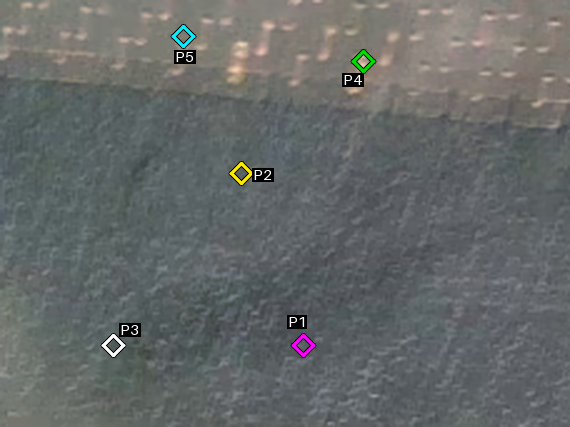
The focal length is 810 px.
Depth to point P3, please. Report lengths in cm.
28.4

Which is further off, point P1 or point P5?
point P5

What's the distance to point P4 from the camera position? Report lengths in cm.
33.9

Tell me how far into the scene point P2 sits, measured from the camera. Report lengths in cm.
33.6

